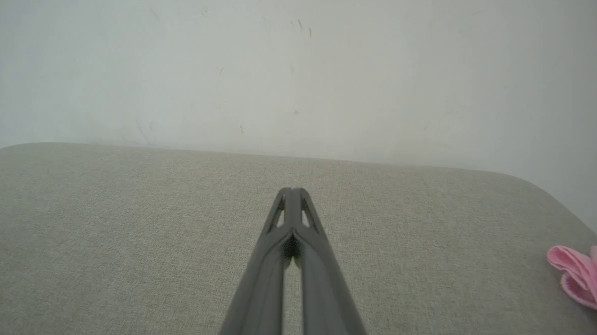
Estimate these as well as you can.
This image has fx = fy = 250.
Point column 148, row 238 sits 252 mm from the camera.
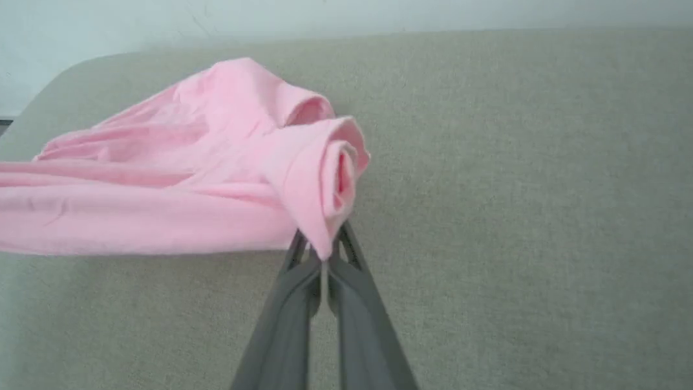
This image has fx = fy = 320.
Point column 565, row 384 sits 184 mm from the camera.
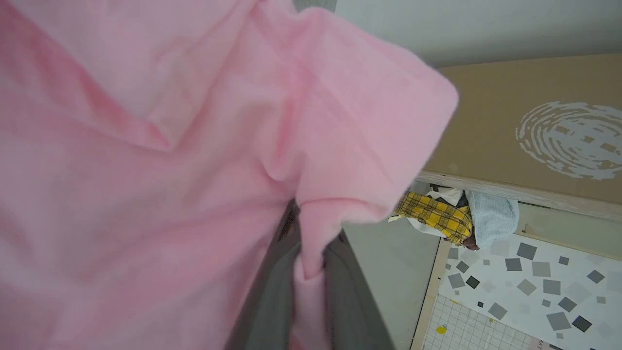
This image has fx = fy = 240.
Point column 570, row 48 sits 369 mm from the camera.
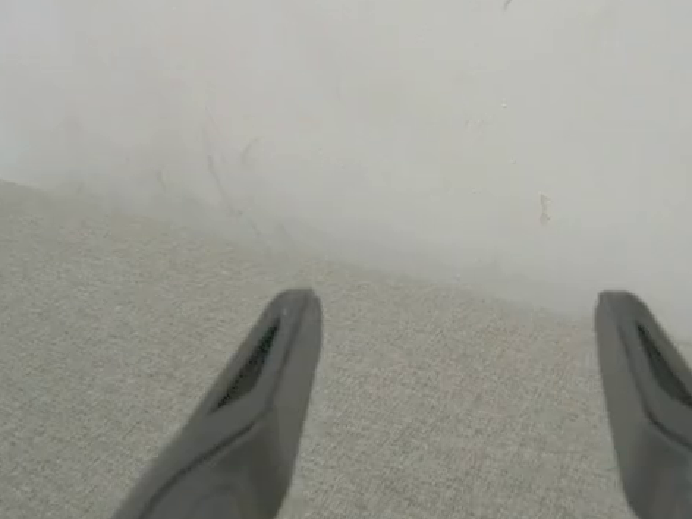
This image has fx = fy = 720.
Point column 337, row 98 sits 483 mm from the camera.
